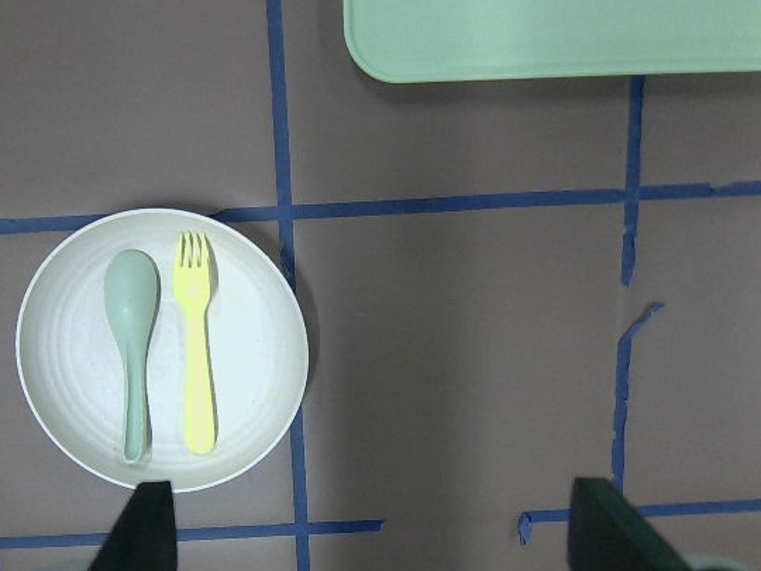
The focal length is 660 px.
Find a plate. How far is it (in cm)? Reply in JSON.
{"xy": [248, 353], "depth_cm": 47.5}
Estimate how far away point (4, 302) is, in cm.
46.9
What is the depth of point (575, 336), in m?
0.475
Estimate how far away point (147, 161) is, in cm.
44.7
